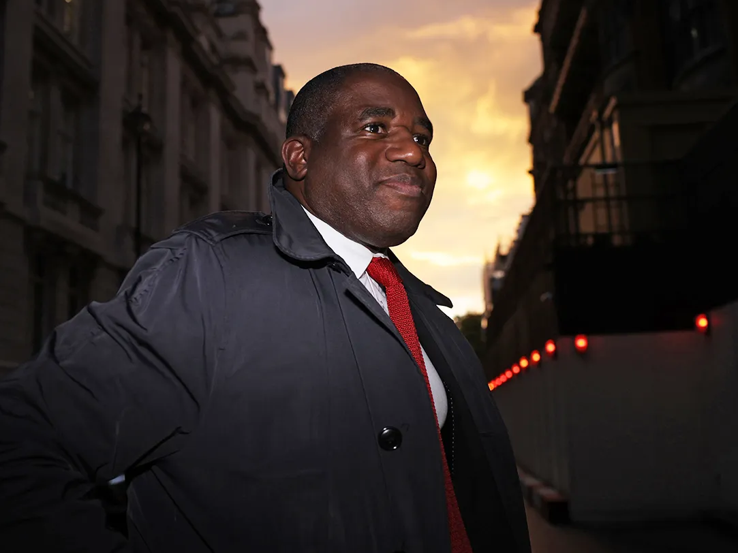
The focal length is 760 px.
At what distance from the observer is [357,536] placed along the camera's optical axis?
147 centimetres

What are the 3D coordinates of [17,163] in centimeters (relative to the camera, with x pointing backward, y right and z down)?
(-1634, -756, -244)

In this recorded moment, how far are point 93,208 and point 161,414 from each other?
2058 cm

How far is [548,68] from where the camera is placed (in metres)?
33.8

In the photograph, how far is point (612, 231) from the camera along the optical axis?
39.5 ft

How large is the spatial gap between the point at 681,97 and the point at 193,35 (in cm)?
2106

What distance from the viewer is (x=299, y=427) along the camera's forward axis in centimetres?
149

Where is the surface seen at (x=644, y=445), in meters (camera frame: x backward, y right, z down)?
(-11.61, 4.19, 2.57)

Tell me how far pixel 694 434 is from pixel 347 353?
11.3 m

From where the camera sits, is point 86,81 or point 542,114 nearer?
point 86,81

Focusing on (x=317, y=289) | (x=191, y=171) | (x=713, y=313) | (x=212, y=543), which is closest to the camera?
(x=212, y=543)

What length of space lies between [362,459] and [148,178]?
2678 cm

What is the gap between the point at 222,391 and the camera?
4.86 ft

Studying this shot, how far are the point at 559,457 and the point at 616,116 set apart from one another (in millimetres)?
6663

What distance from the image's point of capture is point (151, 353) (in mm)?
1440

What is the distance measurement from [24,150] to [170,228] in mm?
10579

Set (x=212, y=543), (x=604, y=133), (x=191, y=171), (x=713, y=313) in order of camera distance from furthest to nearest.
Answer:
(x=191, y=171) → (x=604, y=133) → (x=713, y=313) → (x=212, y=543)

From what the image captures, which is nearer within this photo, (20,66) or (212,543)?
(212,543)

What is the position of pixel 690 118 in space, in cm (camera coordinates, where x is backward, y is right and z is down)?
(-1447, 613, -302)

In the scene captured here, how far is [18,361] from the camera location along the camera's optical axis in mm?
16127

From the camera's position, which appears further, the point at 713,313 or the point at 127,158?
the point at 127,158

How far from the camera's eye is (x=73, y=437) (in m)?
1.35

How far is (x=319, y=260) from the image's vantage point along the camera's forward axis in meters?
1.71
